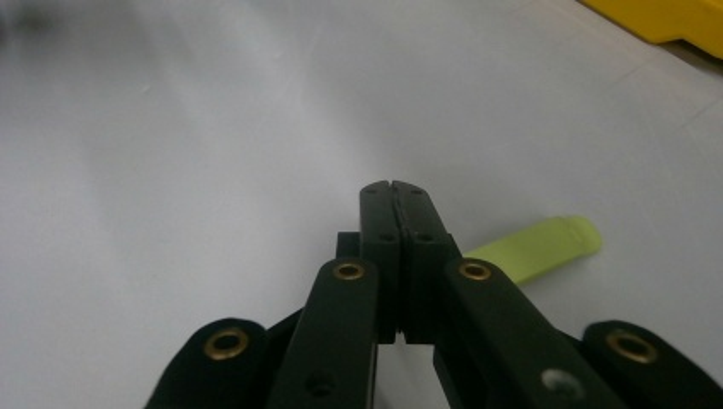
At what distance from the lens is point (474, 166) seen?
0.13 metres

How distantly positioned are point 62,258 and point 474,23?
0.19 metres

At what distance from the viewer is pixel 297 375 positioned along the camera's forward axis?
0.05 m

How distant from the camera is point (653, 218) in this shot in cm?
12.4

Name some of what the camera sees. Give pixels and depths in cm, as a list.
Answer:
- small green strip (543, 247): 11.1 cm

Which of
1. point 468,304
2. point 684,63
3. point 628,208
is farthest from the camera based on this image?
point 684,63

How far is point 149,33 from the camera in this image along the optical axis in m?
0.17

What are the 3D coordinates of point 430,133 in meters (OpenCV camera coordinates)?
(0.026, -0.027, 0.141)

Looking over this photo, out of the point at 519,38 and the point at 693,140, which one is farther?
the point at 519,38

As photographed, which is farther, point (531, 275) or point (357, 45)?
point (357, 45)

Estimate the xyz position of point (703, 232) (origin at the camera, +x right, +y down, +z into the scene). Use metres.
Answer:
(0.113, 0.009, 0.121)

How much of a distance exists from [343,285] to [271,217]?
0.203 ft

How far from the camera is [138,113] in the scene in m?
0.14

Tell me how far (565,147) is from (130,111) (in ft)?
0.55

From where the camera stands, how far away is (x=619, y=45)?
0.552 feet

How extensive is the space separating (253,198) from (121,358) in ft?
0.19

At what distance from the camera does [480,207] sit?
12.5 cm

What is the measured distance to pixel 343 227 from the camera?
0.395 ft
